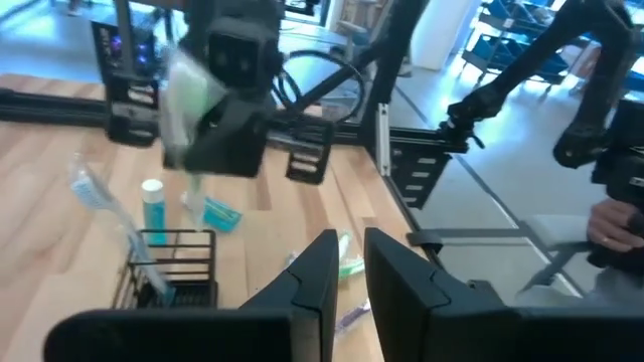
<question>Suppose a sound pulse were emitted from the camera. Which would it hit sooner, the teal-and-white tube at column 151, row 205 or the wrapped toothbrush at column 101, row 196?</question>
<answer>the wrapped toothbrush</answer>
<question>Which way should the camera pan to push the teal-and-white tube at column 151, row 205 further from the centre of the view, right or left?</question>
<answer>right</answer>
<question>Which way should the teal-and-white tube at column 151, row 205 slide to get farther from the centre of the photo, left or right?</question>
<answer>left</answer>
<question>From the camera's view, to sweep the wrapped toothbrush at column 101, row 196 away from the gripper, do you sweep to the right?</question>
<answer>no</answer>
